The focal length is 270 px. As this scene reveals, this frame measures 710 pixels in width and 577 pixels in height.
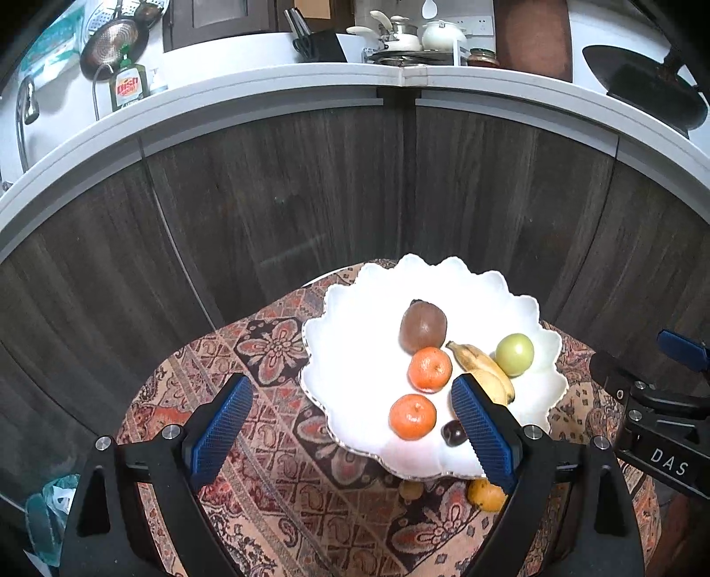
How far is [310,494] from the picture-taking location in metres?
0.210

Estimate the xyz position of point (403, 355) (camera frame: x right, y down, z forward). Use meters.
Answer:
(0.062, 0.065, 0.320)

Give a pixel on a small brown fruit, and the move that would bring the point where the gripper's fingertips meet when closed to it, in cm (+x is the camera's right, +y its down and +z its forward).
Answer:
(411,491), offset (5.3, 13.3, 6.5)

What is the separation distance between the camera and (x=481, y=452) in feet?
0.247

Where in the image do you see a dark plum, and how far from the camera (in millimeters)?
[453,433], 223 millimeters

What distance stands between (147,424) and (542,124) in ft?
2.123

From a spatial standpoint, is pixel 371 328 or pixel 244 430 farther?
pixel 371 328

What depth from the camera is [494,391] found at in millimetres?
215

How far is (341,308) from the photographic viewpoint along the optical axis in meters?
0.324

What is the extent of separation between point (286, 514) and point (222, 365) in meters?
0.205

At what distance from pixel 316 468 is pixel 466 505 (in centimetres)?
15.2

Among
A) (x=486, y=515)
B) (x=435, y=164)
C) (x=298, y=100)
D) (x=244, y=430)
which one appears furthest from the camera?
(x=435, y=164)

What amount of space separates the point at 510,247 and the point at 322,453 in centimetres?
40.3

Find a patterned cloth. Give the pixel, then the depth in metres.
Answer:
[266, 351], 0.341 metres

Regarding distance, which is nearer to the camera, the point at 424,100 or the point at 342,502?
the point at 342,502

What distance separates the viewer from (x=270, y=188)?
0.377 meters

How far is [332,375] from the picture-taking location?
272 millimetres

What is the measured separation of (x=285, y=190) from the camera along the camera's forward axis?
39.3 cm

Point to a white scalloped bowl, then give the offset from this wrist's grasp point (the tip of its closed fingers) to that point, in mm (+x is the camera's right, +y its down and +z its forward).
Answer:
[355, 351], offset (5, 23, 184)

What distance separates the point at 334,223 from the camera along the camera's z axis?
489 millimetres

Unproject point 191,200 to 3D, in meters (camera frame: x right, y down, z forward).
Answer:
(-0.218, -0.137, 0.311)
